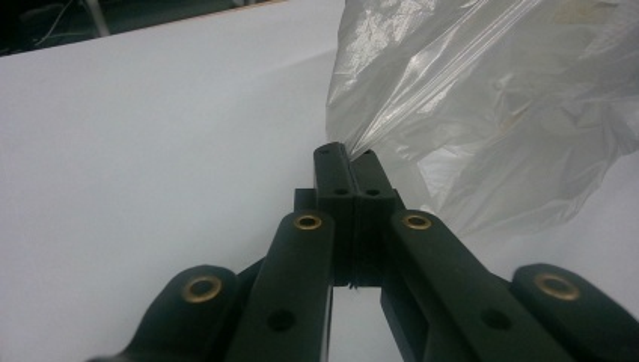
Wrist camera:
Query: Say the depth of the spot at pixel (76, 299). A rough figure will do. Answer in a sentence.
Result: The z-distance from the camera to the spot at pixel (76, 299) is 168 mm.
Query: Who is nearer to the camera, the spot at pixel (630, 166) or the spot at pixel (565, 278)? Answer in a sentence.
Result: Comparing the spot at pixel (630, 166) with the spot at pixel (565, 278), the nearer to the camera is the spot at pixel (565, 278).
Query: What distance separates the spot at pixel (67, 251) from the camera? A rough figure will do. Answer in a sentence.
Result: Looking through the camera, the spot at pixel (67, 251) is about 184 mm away.
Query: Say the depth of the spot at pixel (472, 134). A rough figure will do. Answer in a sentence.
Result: Looking through the camera, the spot at pixel (472, 134) is about 171 mm away.
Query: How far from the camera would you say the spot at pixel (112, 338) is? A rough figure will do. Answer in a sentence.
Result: The camera's distance to the spot at pixel (112, 338) comes out to 158 mm.
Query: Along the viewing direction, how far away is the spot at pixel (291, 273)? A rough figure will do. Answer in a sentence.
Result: In this image, the depth of the spot at pixel (291, 273) is roughly 61 mm.
